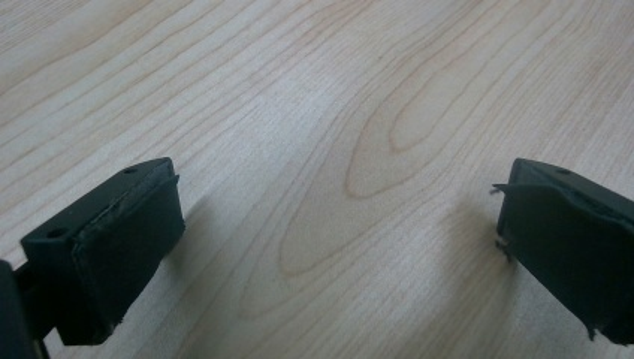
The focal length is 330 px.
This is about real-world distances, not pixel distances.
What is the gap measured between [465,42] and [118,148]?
129 millimetres

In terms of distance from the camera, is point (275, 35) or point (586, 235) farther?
point (275, 35)

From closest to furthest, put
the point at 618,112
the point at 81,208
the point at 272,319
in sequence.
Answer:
the point at 81,208
the point at 272,319
the point at 618,112

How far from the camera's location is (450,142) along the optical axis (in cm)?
10.6

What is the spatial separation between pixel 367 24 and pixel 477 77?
0.046 m

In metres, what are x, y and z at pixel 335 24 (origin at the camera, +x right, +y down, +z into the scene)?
(0.007, -0.060, 0.125)

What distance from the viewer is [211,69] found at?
0.383 ft

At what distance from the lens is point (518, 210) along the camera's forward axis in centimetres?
7.8

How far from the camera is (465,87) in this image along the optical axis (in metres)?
0.114

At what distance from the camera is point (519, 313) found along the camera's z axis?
3.42 inches

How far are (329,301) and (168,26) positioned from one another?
117 millimetres

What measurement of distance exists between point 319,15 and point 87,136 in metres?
0.094

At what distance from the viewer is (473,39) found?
0.403 feet

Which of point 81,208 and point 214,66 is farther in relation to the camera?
point 214,66

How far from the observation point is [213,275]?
9.0 centimetres

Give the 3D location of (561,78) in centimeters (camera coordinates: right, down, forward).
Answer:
(8.8, -3.7, 11.6)

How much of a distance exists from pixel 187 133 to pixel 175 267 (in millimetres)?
43

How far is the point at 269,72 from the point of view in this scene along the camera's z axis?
11.6 cm

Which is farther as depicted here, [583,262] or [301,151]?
[301,151]

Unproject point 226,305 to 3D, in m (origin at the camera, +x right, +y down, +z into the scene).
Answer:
(-0.024, 0.034, 0.087)

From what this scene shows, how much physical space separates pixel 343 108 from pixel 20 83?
0.376 ft

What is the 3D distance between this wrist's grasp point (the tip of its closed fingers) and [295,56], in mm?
51

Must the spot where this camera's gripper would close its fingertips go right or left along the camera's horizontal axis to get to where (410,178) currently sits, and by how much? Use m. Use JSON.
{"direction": "right", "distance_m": 0.019}

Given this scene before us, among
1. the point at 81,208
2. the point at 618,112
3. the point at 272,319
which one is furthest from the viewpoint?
the point at 618,112

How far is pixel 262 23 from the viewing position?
125 mm

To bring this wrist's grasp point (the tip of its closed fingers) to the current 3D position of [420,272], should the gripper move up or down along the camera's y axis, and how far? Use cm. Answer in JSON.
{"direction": "down", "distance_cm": 2.4}

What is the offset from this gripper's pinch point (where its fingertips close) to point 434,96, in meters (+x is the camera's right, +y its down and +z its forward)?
(0.031, -0.031, 0.001)
